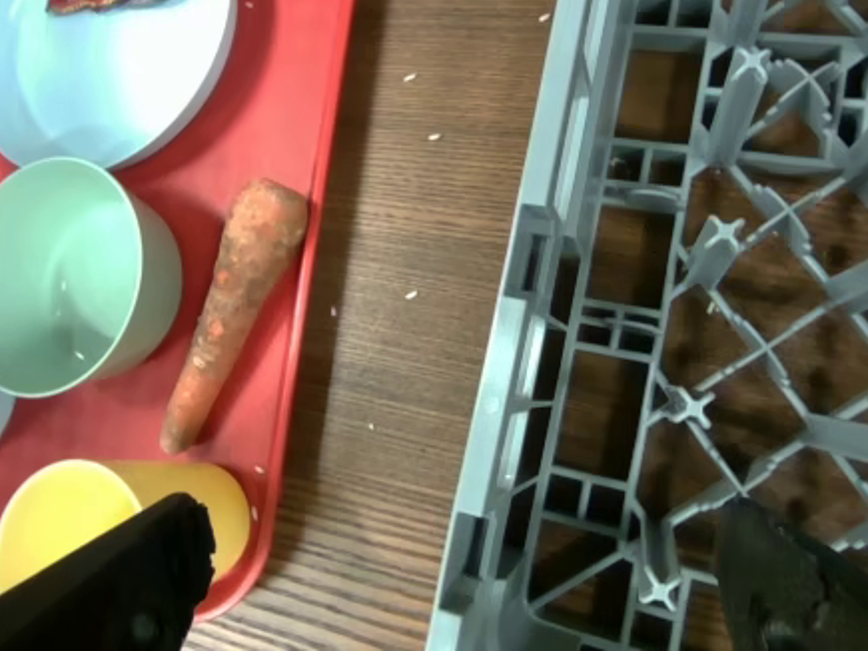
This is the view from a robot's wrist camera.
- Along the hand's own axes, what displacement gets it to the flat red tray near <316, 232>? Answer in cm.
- 7.1 cm left, 3.5 cm down, 22.8 cm forward
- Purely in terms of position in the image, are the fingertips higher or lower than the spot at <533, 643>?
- higher
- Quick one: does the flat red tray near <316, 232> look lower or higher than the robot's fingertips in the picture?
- higher
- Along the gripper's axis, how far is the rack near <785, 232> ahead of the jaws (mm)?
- 179 mm
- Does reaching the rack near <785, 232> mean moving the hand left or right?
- right
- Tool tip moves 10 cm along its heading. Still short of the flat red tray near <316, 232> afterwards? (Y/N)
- Y
